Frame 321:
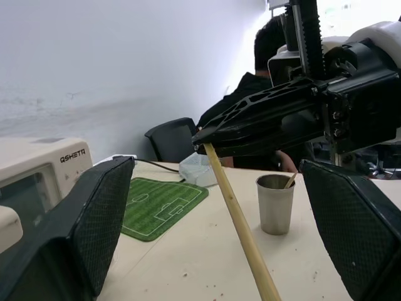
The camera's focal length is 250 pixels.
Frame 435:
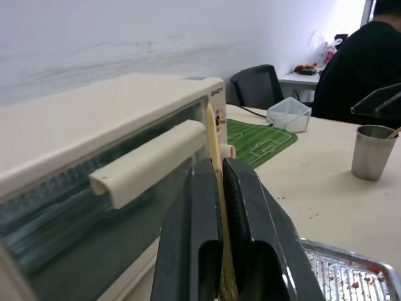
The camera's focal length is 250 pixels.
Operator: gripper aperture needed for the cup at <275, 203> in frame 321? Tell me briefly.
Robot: To fit around the cup at <275, 203> in frame 321, the fingers should spread 2.0 in.
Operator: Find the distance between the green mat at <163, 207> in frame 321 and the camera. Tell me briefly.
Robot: The green mat at <163, 207> in frame 321 appears at a camera distance of 20.0 in.
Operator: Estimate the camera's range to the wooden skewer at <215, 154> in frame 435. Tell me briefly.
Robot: Measured from the camera, the wooden skewer at <215, 154> in frame 435 is 4.0 in away.
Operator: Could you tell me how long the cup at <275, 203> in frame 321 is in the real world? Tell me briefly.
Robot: The span of the cup at <275, 203> in frame 321 along its longest direction is 3.8 in.
